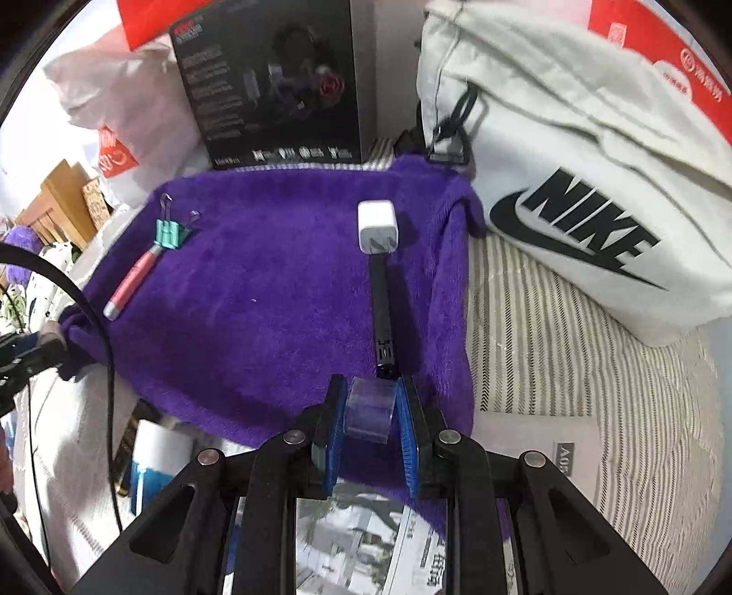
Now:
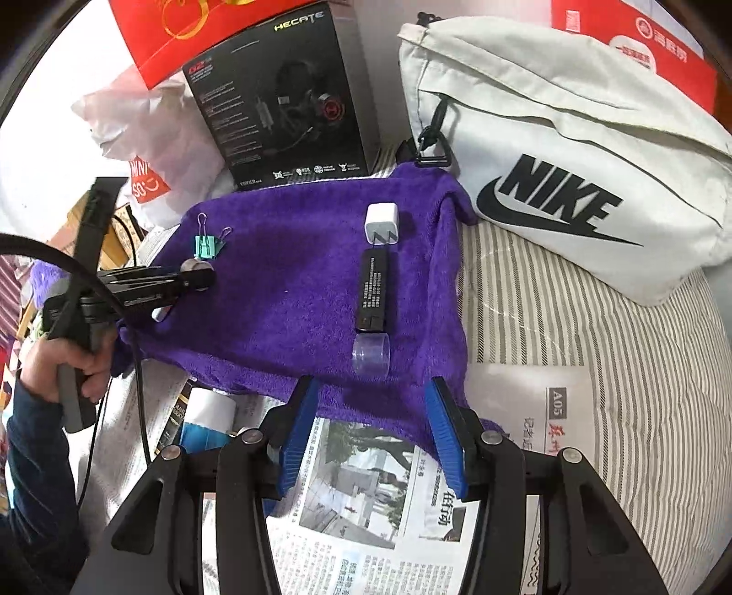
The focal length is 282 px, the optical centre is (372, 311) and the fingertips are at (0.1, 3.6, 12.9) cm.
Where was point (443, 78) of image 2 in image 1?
[474, 64]
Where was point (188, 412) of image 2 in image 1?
[136, 448]
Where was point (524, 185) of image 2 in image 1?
[554, 204]
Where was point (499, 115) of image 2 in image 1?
[535, 118]
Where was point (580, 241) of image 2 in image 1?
[602, 275]
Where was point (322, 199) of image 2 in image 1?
[307, 189]
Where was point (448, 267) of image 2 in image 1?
[458, 293]
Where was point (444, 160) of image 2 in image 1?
[461, 159]
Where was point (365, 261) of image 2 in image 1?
[354, 270]
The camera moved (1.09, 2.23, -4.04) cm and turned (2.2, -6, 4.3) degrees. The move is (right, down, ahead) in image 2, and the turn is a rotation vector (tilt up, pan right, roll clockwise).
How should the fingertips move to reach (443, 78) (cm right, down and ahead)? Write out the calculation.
In image 1: (474, 64)
Lens distortion: too large to triangulate
Depth ≈ 16.3 cm
Right of the camera ≈ 5.7 cm
Down from the camera ≈ -18.7 cm
From the fingertips = (right, down, depth) - fingertips = (5.7, -18.7, 16.3) - (0.1, 3.6, 12.9) = (5.6, -22.3, 3.4) cm
Would closing now pinch that exact spot? no
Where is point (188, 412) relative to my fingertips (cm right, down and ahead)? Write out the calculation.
In image 1: (136, 448)
Lens distortion: too large to triangulate
Depth ≈ 15.2 cm
Right of the camera ≈ -12.4 cm
Down from the camera ≈ 6.8 cm
From the fingertips = (right, down, depth) - fingertips = (-12.4, 6.8, 15.2) - (0.1, 3.6, 12.9) = (-12.5, 3.2, 2.3) cm
Would closing now pinch that exact spot? no
